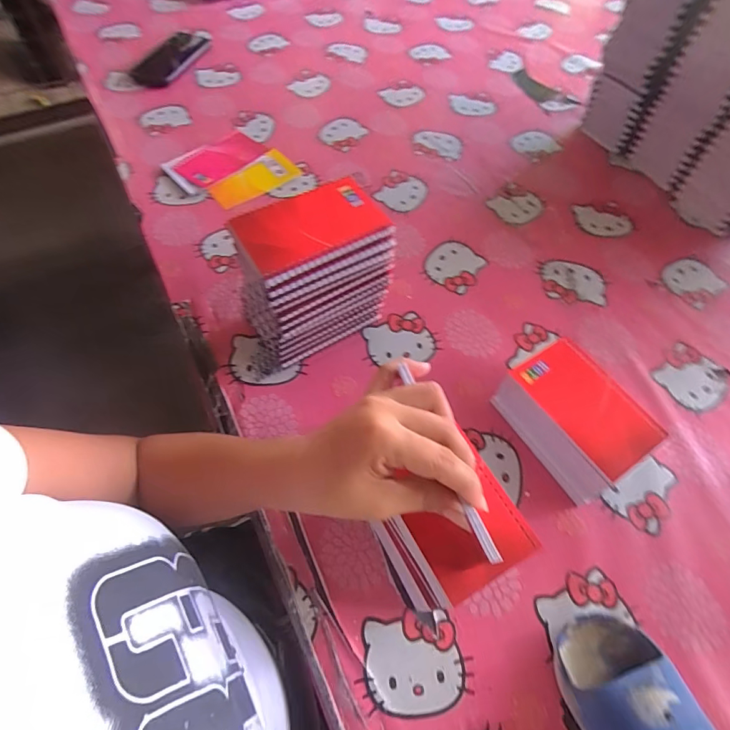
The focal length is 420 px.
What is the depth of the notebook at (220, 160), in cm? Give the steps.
Edges: (175, 183), (257, 142)
True span ≈ 13.8 cm
Span in the image = sqrt((257 - 175)^2 + (183 - 142)^2) = 92 px
Distance from the camera = focal length * true span / span in the image = 420 * 13.8 / 92 = 63.0 cm
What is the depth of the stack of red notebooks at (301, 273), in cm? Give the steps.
Edges: (242, 298), (396, 242)
True span ≈ 17.1 cm
Span in the image = sqrt((396 - 242)^2 + (298 - 242)^2) = 164 px
Distance from the camera = focal length * true span / span in the image = 420 * 17.1 / 164 = 43.8 cm
